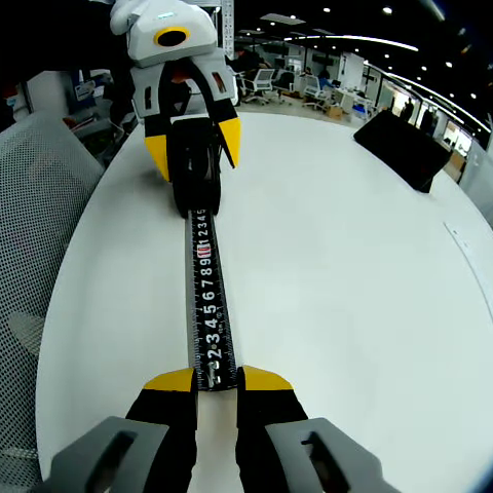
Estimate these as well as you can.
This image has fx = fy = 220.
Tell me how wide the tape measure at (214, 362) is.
2.6 centimeters
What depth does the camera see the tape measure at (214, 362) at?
11.6 centimeters
